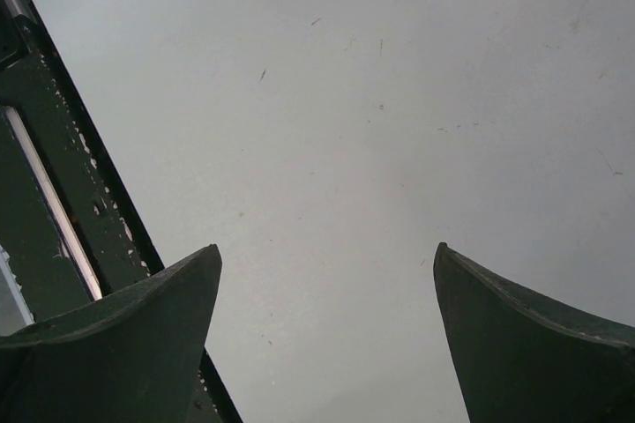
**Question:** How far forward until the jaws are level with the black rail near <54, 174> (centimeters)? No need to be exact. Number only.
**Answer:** 18

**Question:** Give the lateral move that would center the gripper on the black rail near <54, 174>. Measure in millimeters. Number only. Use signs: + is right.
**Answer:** -268

